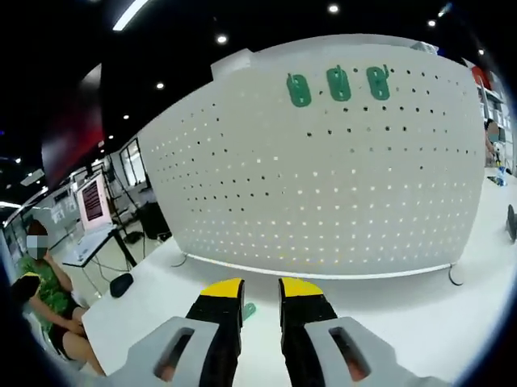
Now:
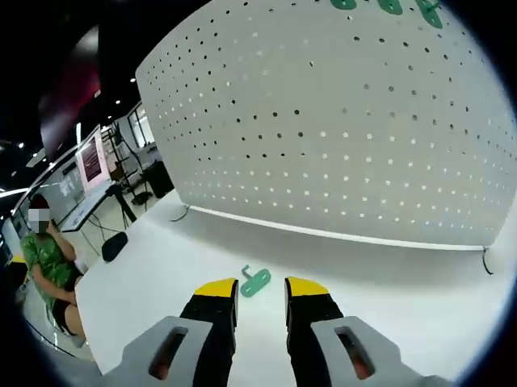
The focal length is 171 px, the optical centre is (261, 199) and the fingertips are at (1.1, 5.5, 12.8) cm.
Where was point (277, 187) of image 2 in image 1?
[266, 233]
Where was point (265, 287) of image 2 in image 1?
[253, 315]
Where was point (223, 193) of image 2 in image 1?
[218, 241]
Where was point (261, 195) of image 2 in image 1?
[253, 240]
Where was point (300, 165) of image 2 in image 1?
[283, 215]
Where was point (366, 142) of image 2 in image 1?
[334, 194]
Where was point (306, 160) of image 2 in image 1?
[288, 212]
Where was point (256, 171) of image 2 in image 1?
[248, 221]
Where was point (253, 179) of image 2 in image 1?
[245, 227]
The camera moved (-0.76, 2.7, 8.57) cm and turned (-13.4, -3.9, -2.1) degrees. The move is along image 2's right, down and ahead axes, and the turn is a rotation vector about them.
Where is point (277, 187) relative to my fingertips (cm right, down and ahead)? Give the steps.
Match in image 1: (266, 233)
Lens distortion: too large to triangulate
Depth ~ 23.7 cm
Right of the camera = (x - centre x) * depth / focal length = (277 - 261) * 23.7 / 171 = 2.2 cm
Down from the camera = (y - centre y) * depth / focal length = (187 - 199) * 23.7 / 171 = -1.7 cm
Offset = (right, down, depth) - fingertips = (2.2, -1.7, 23.7) - (1.1, 5.5, 12.8) = (1.1, -7.2, 10.9) cm
Between the fingers? no
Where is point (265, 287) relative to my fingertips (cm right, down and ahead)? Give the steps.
Match in image 1: (253, 315)
Lens distortion: too large to triangulate
Depth ~ 19.7 cm
Right of the camera ~ 0.5 cm
Down from the camera ~ 11.2 cm
Offset = (right, down, depth) - fingertips = (0.5, 11.2, 19.7) - (1.1, 5.5, 12.8) = (-0.6, 5.7, 6.9) cm
Between the fingers? no
